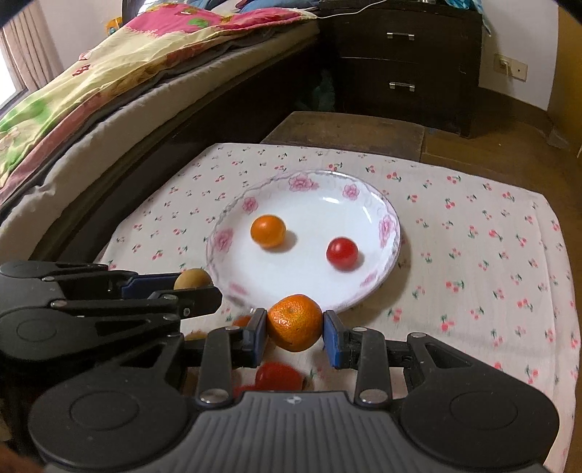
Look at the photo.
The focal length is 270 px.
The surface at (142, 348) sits 0.08 meters from the camera.
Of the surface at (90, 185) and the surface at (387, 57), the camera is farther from the surface at (387, 57).
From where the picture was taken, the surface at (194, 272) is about 0.18 meters away.
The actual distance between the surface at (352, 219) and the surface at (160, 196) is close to 0.30 meters.
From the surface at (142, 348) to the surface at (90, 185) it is 0.37 meters.
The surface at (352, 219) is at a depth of 0.28 meters.
